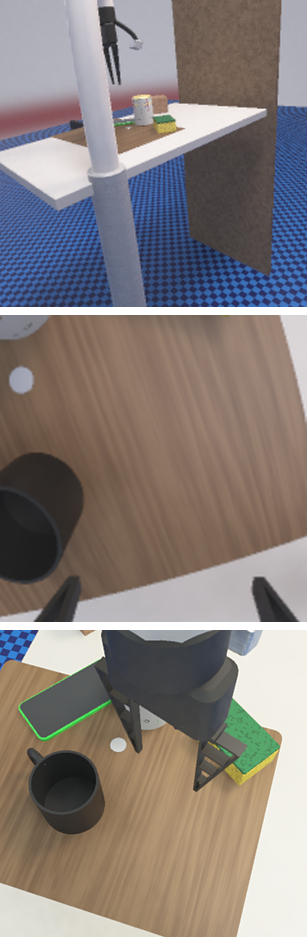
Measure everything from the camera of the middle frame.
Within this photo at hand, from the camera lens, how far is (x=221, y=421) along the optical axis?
275 mm

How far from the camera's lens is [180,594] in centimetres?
33.4

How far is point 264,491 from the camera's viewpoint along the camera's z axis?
294 mm

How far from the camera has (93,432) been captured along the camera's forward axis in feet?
0.923

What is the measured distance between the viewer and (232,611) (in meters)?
0.341

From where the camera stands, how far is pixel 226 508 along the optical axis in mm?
300

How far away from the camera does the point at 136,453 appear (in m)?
0.286

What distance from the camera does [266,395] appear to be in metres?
0.266

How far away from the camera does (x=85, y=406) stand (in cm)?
27.4

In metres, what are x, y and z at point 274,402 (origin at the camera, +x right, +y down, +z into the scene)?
(0.098, -0.054, 0.268)
